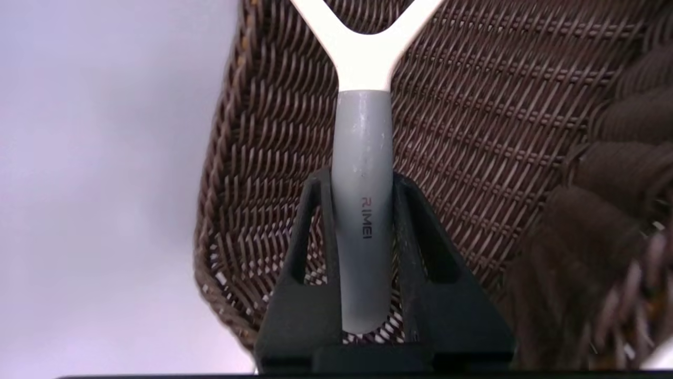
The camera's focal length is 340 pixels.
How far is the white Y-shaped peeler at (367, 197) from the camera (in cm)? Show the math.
True span ≈ 9.3 cm
Endpoints: (367, 34), (367, 332)
Span in the image = 332 − 34 = 298 px
Distance from the camera = focal length × true span / span in the image = 340 × 9.3 / 298 = 10.6 cm
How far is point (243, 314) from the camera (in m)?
0.202
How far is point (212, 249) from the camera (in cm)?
21.6
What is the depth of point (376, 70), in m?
0.099
